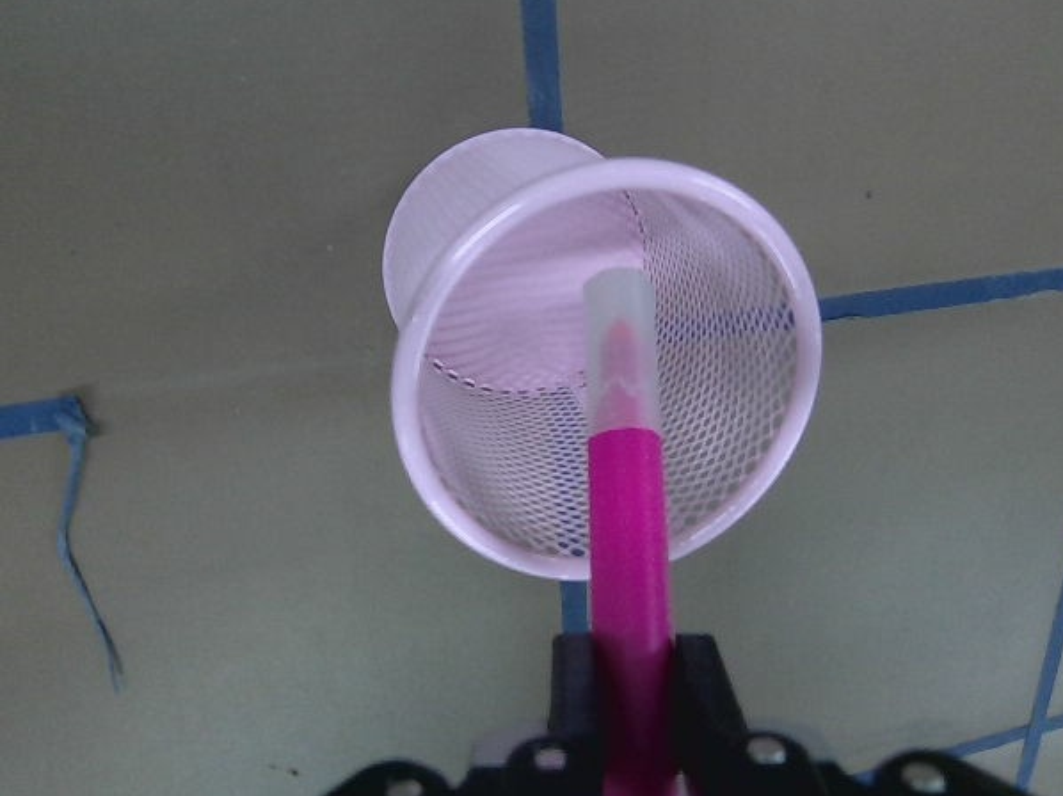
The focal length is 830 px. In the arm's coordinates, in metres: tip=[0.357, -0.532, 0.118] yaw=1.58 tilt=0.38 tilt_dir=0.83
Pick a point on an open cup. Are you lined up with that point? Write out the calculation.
Open cup: at (498, 405)
Going straight down, the gripper lands at: (633, 684)
Gap right in the picture ≈ -0.004 m
Gap up in the picture ≈ 0.017 m
Picture right, in the arm's axes = (cos(yaw), sin(yaw)) = (cos(1.58), sin(1.58)) = (-0.009, 1.000)
Picture up, in the arm's axes = (-sin(yaw), cos(yaw)) = (-1.000, -0.009)
Move = gap right · picture right + gap up · picture up = -0.004 · (-0.009, 1.000) + 0.017 · (-1.000, -0.009) = (-0.017, -0.004) m
New position = tip + move = (0.357, -0.532) + (-0.017, -0.004) = (0.340, -0.536) m
Length of the move = √((-0.017)² + (-0.004)²) = 0.017 m
Lined up (within 0.02 m)? 0.017 < 0.02, so yes
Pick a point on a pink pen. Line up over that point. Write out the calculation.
Pink pen: at (628, 493)
Going straight down, the gripper lands at: (633, 684)
Gap right in the picture ≈ 0.002 m
Gap up in the picture ≈ 0.036 m
Picture right, in the arm's axes = (cos(yaw), sin(yaw)) = (cos(1.58), sin(1.58)) = (-0.009, 1.000)
Picture up, in the arm's axes = (-sin(yaw), cos(yaw)) = (-1.000, -0.009)
Move = gap right · picture right + gap up · picture up = 0.002 · (-0.009, 1.000) + 0.036 · (-1.000, -0.009) = (-0.036, 0.002) m
New position = tip + move = (0.357, -0.532) + (-0.036, 0.002) = (0.321, -0.530) m
Length of the move = √((-0.036)² + 0.002²) = 0.036 m
Lined up to begin with (within 0.02 m)? 0.036 ≥ 0.02, so no
